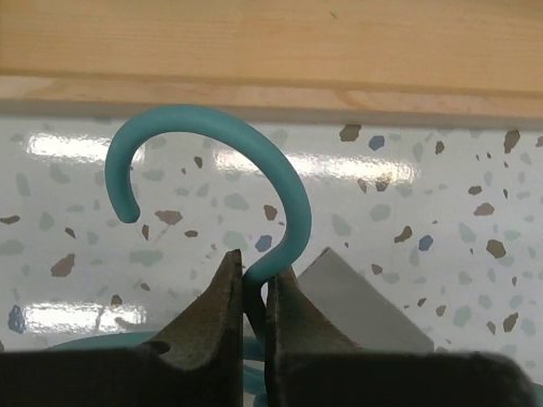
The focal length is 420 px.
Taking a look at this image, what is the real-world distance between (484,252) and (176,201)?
280 millimetres

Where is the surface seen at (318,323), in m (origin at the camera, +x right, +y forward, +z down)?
(0.010, 0.087, 0.025)

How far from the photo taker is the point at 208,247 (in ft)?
1.143

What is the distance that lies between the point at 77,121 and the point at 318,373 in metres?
0.348

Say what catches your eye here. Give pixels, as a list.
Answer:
- hanger (240, 139)

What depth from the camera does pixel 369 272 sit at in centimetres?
36.6

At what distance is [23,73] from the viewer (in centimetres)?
32.2

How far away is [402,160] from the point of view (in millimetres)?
368

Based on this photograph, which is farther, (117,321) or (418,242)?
(418,242)

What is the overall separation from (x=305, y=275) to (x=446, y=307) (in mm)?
135

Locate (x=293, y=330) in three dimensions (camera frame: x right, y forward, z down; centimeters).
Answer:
(0.4, 8.3, 2.5)

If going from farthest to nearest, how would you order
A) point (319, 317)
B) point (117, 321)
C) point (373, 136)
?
1. point (373, 136)
2. point (117, 321)
3. point (319, 317)

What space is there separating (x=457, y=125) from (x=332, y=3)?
5.99 inches

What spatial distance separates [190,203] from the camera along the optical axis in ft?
1.135

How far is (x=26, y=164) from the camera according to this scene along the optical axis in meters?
0.329

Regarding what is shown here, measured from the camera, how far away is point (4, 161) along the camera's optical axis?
12.89 inches

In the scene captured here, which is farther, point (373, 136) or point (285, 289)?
point (373, 136)

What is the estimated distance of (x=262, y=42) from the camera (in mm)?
345
